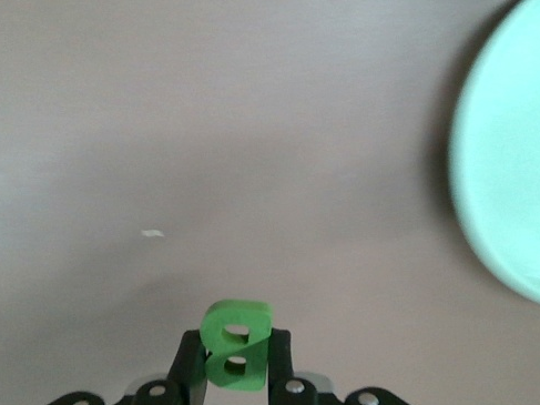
What's the camera's distance to the surface at (x=517, y=95)? Tell me briefly.
Approximately 24.2 centimeters.
Please report the distance between the lens and the plate. Tell me briefly.
Approximately 25.1 centimeters.
